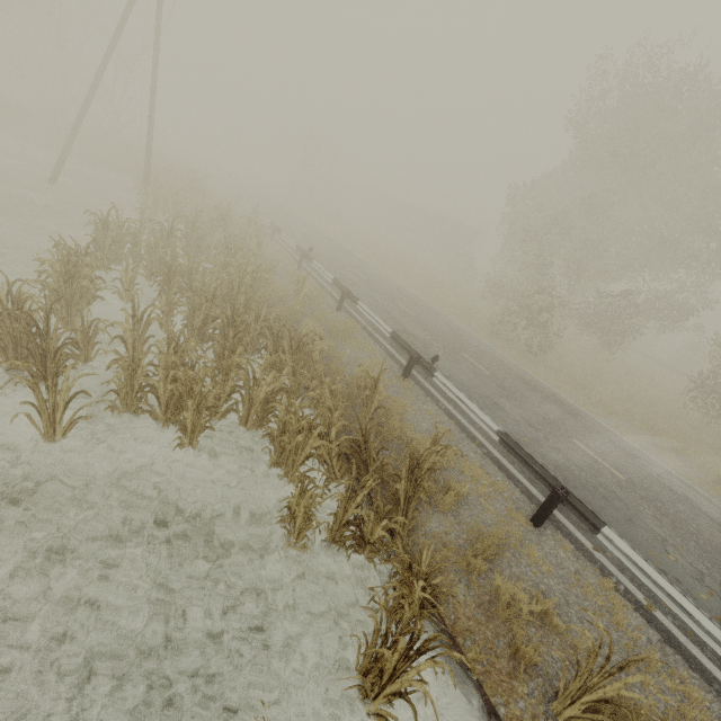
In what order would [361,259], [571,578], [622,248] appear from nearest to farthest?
[571,578], [622,248], [361,259]

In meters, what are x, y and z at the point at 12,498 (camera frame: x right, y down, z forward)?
(-4.55, 1.80, 4.71)

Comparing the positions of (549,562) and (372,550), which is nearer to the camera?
(372,550)

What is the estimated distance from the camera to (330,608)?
4.90 metres

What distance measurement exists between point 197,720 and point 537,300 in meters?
18.5

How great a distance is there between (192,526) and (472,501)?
4966mm

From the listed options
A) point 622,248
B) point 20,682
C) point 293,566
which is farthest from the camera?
point 622,248

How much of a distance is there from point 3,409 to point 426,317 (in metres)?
15.0

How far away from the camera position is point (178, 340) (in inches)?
266

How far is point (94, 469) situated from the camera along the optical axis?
5461 millimetres

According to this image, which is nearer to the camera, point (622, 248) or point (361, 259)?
point (622, 248)

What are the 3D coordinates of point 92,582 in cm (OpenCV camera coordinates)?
(-314, 261, 423)

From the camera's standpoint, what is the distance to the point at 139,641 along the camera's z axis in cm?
392

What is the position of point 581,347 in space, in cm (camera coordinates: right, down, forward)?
(1486, -87, 2420)

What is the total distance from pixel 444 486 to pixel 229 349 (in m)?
4.99

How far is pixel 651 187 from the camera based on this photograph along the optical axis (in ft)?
67.7

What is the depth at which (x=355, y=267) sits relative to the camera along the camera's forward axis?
73.3 feet

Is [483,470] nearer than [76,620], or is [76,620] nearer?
[76,620]

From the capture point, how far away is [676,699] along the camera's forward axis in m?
4.86

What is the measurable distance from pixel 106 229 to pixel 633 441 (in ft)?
61.7

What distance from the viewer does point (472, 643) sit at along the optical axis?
4711 mm

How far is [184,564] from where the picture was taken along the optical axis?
474 cm
